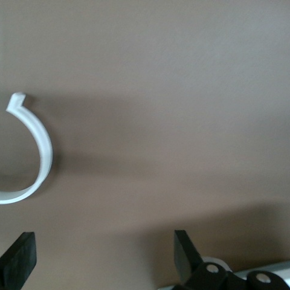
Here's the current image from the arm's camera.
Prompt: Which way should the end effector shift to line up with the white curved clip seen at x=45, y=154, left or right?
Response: left

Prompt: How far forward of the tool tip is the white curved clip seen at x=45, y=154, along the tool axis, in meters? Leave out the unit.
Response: 0.180

